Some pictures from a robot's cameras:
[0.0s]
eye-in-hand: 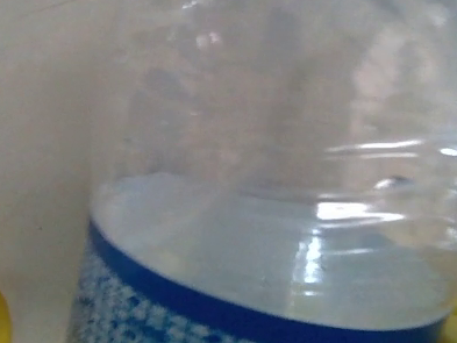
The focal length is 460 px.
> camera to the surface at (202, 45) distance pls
96 mm
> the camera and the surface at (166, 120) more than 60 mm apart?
yes
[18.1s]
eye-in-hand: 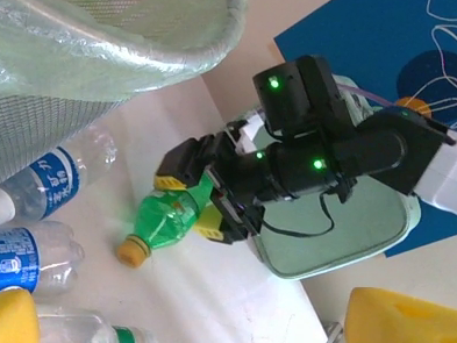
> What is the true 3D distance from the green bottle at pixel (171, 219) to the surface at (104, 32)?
349 mm
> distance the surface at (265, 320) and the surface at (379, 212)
214 mm
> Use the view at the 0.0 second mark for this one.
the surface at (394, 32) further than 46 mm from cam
yes
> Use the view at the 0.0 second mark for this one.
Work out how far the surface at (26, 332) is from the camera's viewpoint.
101 mm
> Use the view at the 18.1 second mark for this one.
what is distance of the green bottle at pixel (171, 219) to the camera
481 mm
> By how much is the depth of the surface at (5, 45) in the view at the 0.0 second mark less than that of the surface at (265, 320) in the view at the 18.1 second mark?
565 mm
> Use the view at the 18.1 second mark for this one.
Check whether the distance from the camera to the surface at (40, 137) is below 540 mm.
yes
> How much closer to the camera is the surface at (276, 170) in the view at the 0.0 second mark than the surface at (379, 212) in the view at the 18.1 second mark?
513 mm
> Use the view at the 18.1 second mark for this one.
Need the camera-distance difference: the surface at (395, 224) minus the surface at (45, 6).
478 mm
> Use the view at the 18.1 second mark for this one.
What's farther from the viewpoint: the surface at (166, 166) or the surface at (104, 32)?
the surface at (166, 166)
